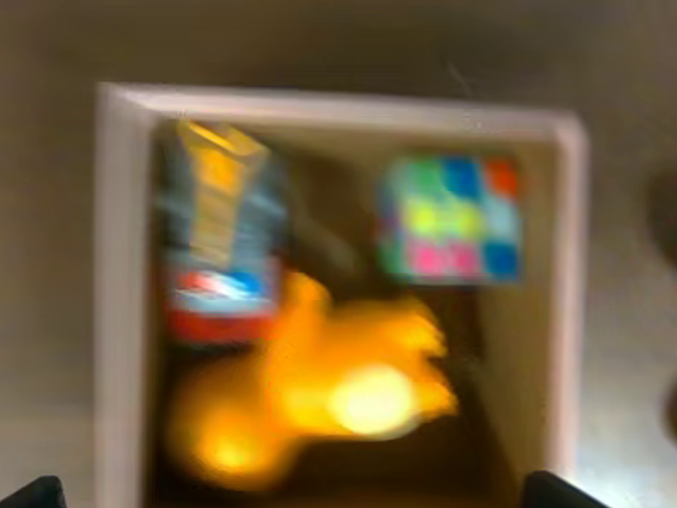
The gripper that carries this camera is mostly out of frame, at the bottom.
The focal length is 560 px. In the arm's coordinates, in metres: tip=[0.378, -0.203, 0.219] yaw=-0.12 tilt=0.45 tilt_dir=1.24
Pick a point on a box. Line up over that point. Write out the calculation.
Box: at (387, 503)
Where the gripper would land: (262, 375)
Offset right in the image: about 0.066 m
Offset up in the image: about -0.068 m
Image right, in the arm's axes = (cos(yaw), sin(yaw)) = (cos(-0.12), sin(-0.12)) = (0.993, -0.120)
Image up, in the arm's axes = (-sin(yaw), cos(yaw)) = (0.120, 0.993)
Move = offset right * image right + offset up * image up = 0.066 * (0.993, -0.120) + (-0.068) * (0.120, 0.993) = (0.057, -0.075) m
New position = tip + move = (0.378, -0.203) + (0.057, -0.075) = (0.435, -0.278) m
Distance to move = sqrt(0.057^2 + (-0.075)^2) = 0.094 m
Lined up before the move (within 0.02 m)? 0.094 >= 0.02, so no
